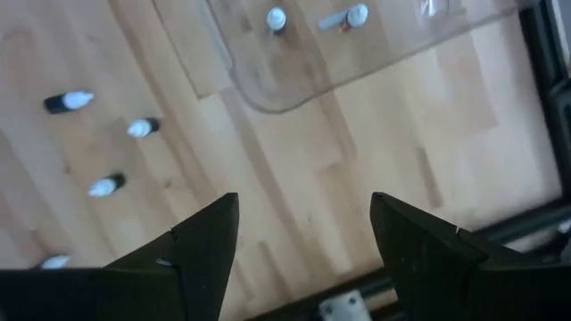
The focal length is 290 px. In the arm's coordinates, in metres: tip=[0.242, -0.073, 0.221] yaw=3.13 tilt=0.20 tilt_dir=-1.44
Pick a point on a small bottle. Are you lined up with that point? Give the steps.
Small bottle: pixel (68, 102)
Spot straight below the gripper: (299, 143)
Error right in the image ≈ -0.251 m
Error up in the image ≈ 0.047 m
Image right, in the arm's axes = (cos(yaw), sin(yaw)) = (cos(3.13), sin(3.13)) = (-1.000, 0.012)
Image up, in the arm's axes = (-sin(yaw), cos(yaw)) = (-0.012, -1.000)
Move = error right × image right + error up × image up = -0.251 × (-1.000, 0.012) + 0.047 × (-0.012, -1.000) = (0.250, -0.050) m
Target = tip + move = (0.242, -0.073) + (0.250, -0.050) = (0.492, -0.123) m
Distance to move = √(0.250² + (-0.050)²) = 0.255 m
Lined up (within 0.02 m)? 0.255 ≥ 0.02, so no
